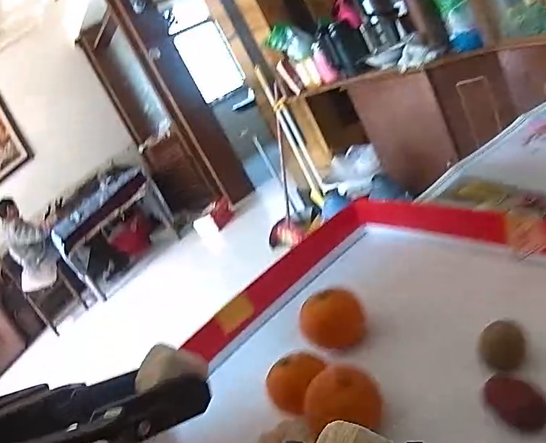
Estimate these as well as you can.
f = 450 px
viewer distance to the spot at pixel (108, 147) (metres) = 4.85
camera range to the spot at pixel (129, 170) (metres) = 3.79
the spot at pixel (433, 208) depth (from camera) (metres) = 0.28
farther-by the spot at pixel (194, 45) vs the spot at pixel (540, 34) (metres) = 3.95
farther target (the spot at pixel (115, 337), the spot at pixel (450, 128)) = spot at pixel (115, 337)
